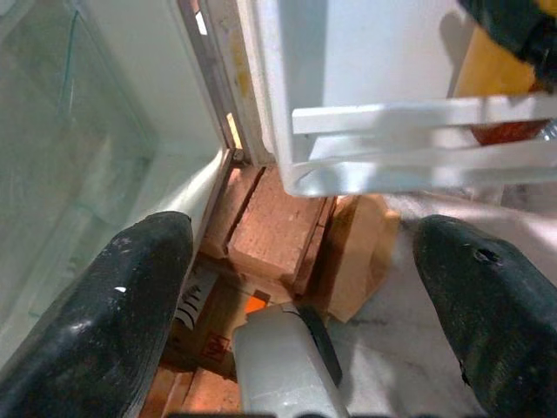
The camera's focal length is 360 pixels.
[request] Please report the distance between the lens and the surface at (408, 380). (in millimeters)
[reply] 544
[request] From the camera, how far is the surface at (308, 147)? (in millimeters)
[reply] 324
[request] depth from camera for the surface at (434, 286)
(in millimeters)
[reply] 89
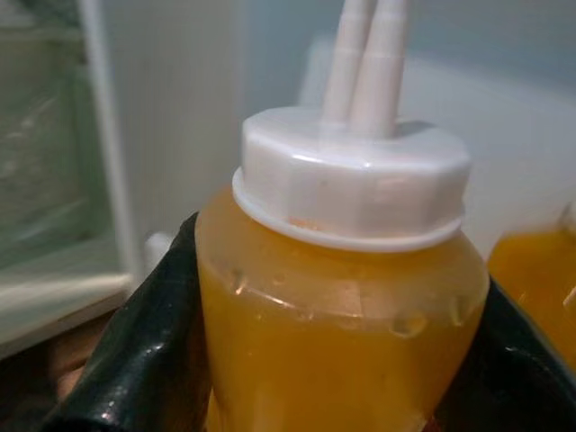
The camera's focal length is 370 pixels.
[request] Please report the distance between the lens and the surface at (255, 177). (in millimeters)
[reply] 59
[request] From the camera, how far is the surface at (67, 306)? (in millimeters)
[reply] 339
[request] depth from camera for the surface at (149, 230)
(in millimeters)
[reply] 201
